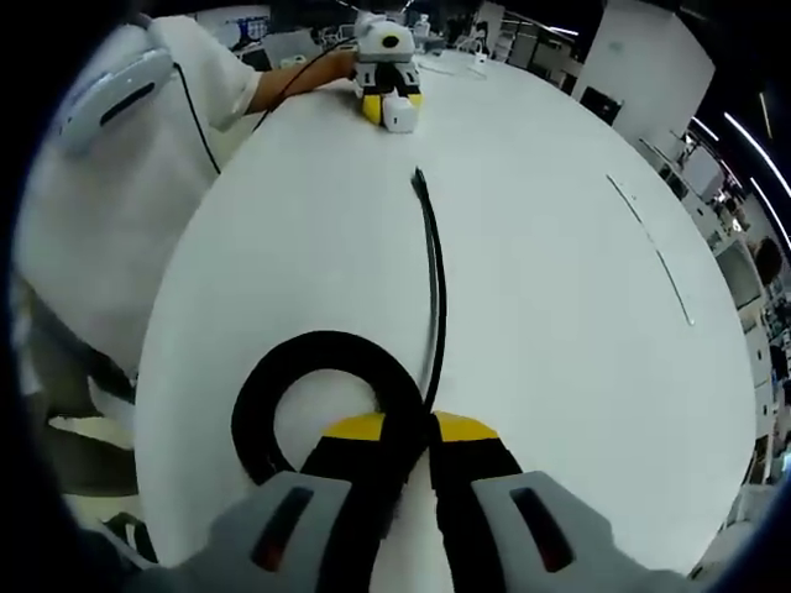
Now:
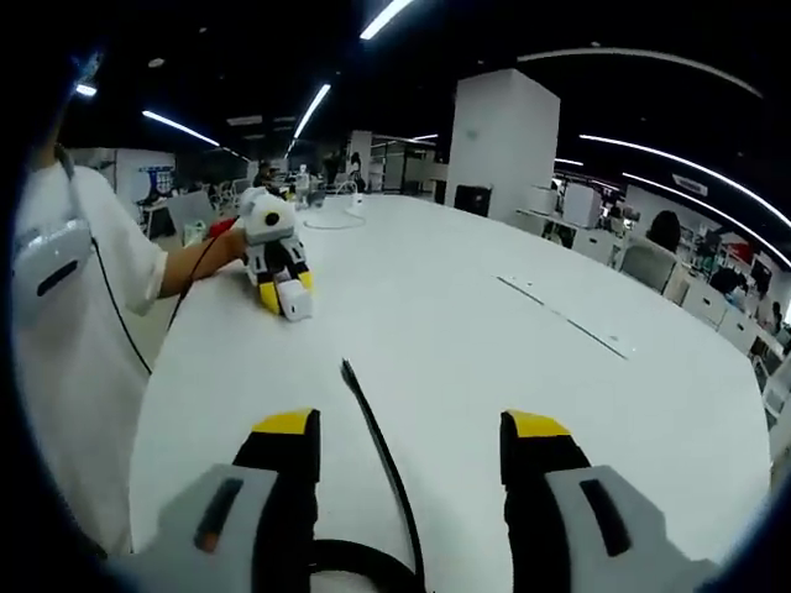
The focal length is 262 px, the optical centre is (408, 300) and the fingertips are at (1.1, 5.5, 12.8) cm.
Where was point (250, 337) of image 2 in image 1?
[342, 140]
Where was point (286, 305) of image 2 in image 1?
[388, 117]
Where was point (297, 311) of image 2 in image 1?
[399, 124]
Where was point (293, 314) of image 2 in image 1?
[394, 126]
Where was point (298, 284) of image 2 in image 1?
[406, 101]
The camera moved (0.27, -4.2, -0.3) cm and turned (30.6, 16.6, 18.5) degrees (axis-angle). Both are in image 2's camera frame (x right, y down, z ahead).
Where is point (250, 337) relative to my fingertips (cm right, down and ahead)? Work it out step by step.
Match in image 1: (342, 140)
Lens distortion: too large to triangulate
Depth by eye ≈ 26.7 cm
Right of the camera ≈ -18.8 cm
Down from the camera ≈ 4.4 cm
From the fingertips = (right, down, depth) - fingertips = (-18.8, 4.4, 26.7) - (1.1, 5.5, 12.8) = (-19.9, -1.1, 13.9) cm
Between the fingers? no
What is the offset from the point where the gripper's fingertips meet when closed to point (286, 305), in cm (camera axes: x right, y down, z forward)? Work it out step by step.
Match in image 1: (388, 117)
Lens distortion: too large to triangulate
Depth by eye ≈ 30.1 cm
Right of the camera ≈ -15.3 cm
Down from the camera ≈ 0.6 cm
From the fingertips = (right, down, depth) - fingertips = (-15.3, 0.6, 30.1) - (1.1, 5.5, 12.8) = (-16.4, -4.9, 17.3) cm
Between the fingers? no
